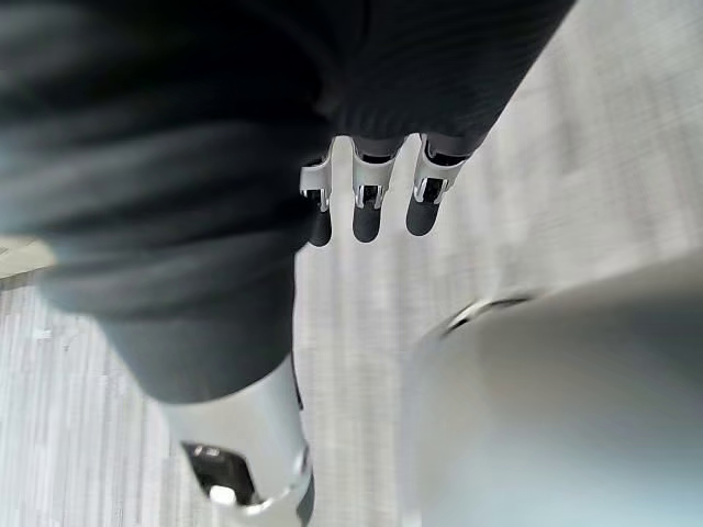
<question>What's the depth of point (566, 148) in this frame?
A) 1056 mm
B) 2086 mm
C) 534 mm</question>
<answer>C</answer>
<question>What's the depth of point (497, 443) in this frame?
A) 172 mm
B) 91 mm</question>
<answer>A</answer>
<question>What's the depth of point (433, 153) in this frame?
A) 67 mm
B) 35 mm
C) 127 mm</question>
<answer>C</answer>
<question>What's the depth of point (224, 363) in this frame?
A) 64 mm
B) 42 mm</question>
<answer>A</answer>
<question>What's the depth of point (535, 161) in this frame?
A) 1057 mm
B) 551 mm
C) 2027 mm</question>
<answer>B</answer>
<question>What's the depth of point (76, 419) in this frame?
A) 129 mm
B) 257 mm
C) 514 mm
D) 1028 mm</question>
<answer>D</answer>
